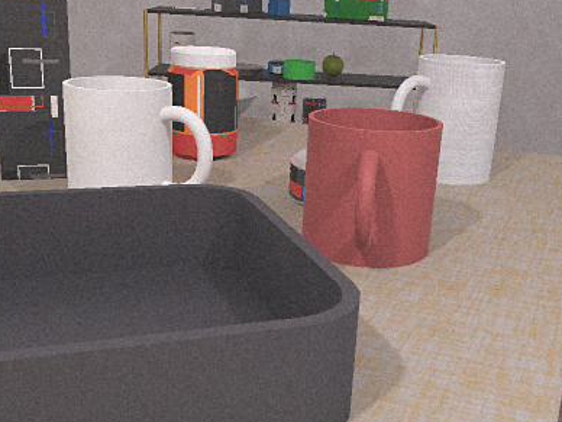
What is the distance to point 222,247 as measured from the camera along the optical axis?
444 mm

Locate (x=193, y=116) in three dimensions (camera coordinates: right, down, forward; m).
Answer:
(-0.058, -0.062, 0.510)

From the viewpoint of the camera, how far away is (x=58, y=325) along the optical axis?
0.365m

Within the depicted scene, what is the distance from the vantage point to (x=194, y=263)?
1.473ft

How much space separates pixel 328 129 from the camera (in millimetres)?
455

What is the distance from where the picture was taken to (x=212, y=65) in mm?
686

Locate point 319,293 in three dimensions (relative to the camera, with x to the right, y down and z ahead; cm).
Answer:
(1.6, 3.5, 32.5)

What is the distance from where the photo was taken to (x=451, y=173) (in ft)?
2.196

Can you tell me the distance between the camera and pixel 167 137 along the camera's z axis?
0.530 meters

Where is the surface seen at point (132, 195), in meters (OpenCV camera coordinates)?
(-0.082, -0.009, 0.426)

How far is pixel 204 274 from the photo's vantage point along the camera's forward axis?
43.6 centimetres

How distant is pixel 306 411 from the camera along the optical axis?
0.912 ft

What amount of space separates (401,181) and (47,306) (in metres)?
0.211

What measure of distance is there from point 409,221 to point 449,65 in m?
0.233
